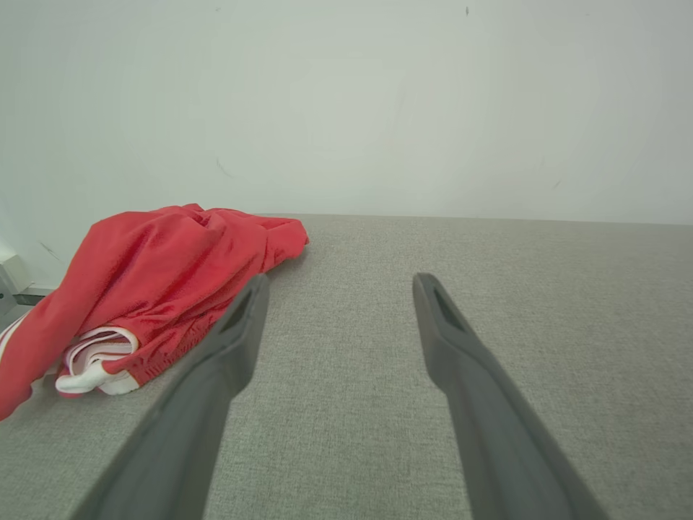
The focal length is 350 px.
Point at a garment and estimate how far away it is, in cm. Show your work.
Location: (164, 264)
Edges: (78, 249), (175, 360)
Size in pixels = √((175 - 78)² + (360 - 249)²) = 147 px
True size ≈ 10.4 cm
Distance = focal length · true size / size in pixels = 350 · 10.4 / 147 = 24.8 cm
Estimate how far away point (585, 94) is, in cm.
52.4
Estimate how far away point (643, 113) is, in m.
0.525
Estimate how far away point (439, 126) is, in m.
0.576
